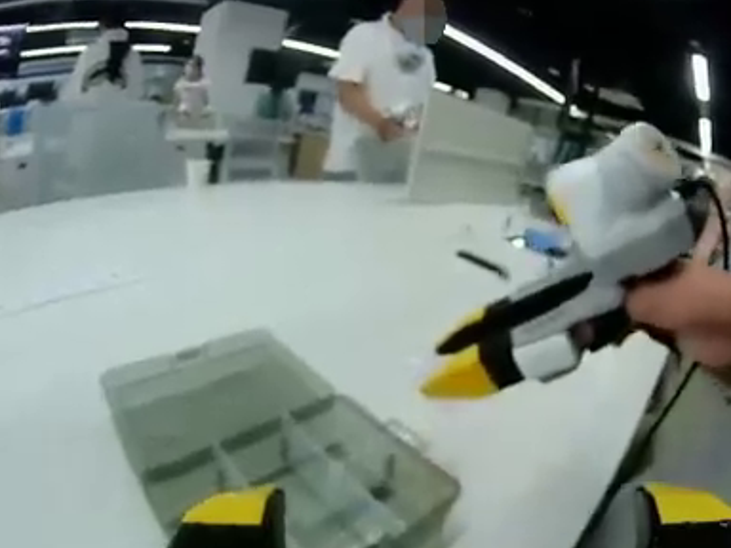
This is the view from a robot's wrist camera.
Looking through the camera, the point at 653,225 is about 163 millimetres away.
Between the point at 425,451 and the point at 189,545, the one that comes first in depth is the point at 189,545.
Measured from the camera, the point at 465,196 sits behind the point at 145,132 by 361 millimetres.
